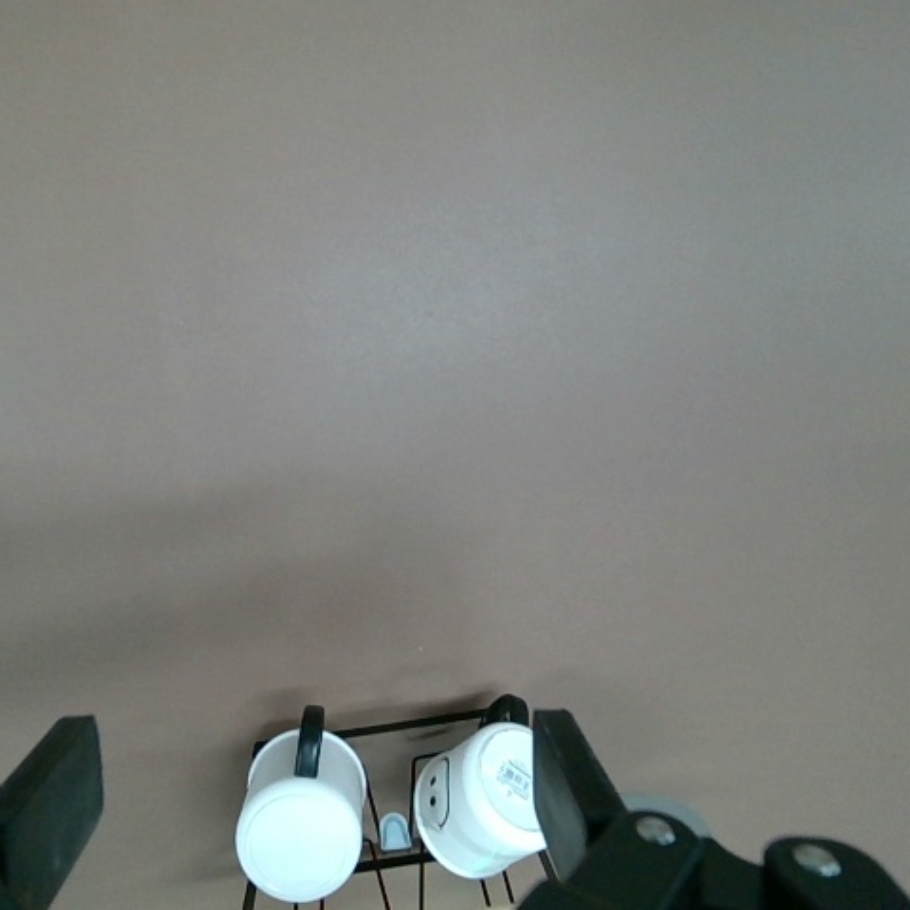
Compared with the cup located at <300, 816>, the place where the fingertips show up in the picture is higher.
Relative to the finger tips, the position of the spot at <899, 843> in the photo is lower.
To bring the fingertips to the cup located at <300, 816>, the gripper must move 3.1 centimeters to the left, 22.0 centimeters down and 30.8 centimeters forward.
